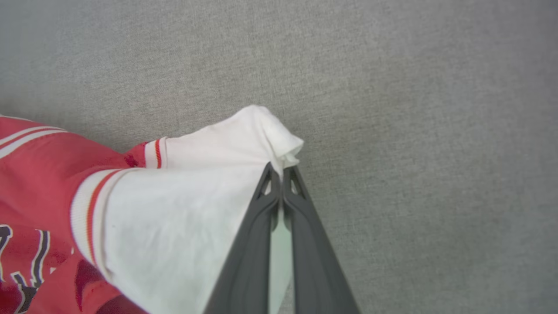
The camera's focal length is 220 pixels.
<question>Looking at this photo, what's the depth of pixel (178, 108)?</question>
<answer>Roughly 0.164 m.</answer>
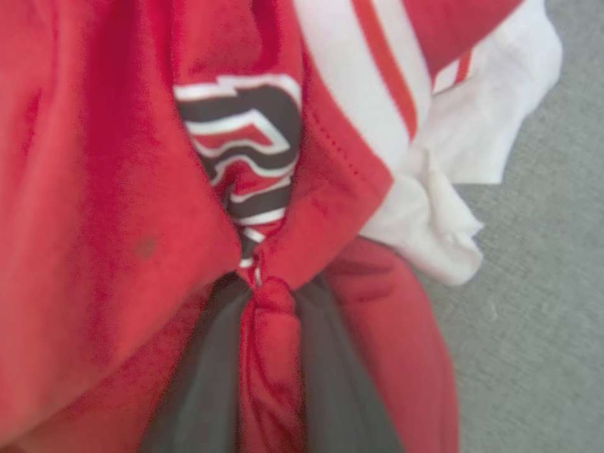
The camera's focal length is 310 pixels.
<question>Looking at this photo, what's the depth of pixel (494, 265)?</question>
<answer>Roughly 0.115 m.</answer>
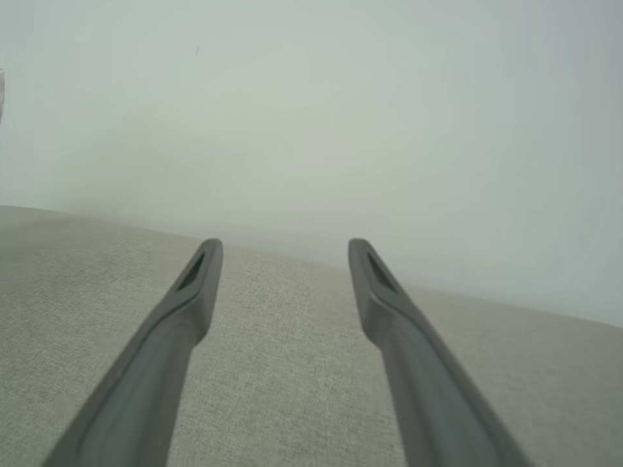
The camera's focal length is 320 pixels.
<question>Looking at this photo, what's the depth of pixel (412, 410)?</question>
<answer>Roughly 0.065 m.</answer>
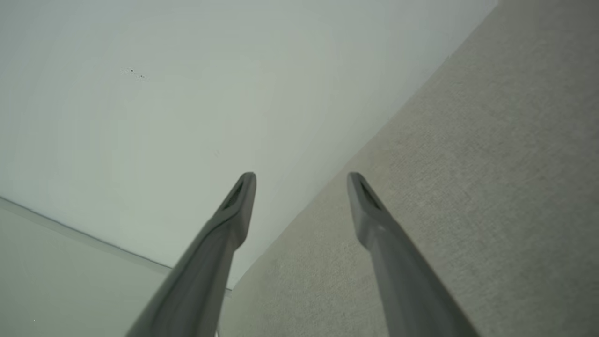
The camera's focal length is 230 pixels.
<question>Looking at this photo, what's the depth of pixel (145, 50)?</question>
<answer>Roughly 0.537 m.</answer>
